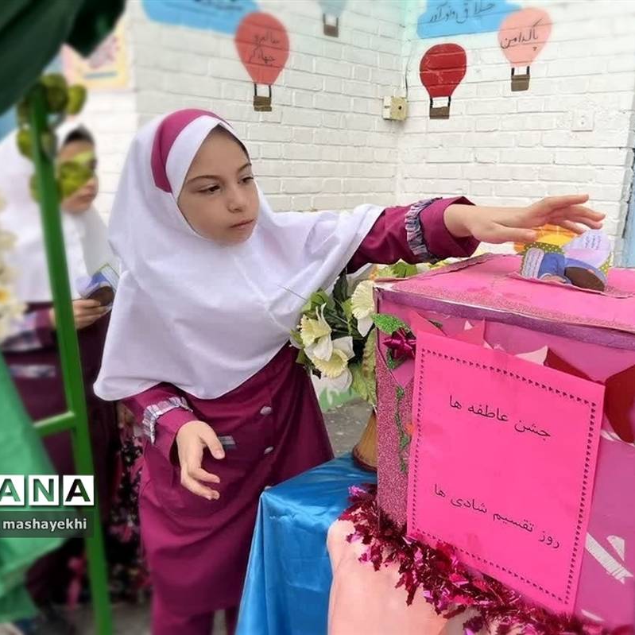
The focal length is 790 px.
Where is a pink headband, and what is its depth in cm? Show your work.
Pixel: (169, 139)
Opposite edges: (152, 177), (190, 109)
Span in pixels = sqrt((190 - 152)^2 + (177 - 109)^2) = 78 px
Real span ≈ 12.4 cm
Distance = focal length * real span / span in pixels = 790 * 12.4 / 78 = 125.6 cm
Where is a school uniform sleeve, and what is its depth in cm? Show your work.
Pixel: (413, 235)
Opposite edges: (354, 253), (471, 204)
Span in pixels = sqrt((471 - 354)^2 + (253 - 204)^2) = 127 px
Real span ≈ 21.6 cm
Distance = focal length * real span / span in pixels = 790 * 21.6 / 127 = 134.4 cm
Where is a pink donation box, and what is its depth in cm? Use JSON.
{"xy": [554, 430], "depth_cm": 90.8}
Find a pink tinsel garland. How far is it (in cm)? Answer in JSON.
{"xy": [513, 605], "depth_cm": 99.5}
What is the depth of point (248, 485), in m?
1.431
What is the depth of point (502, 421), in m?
0.951
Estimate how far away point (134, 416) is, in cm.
132.9
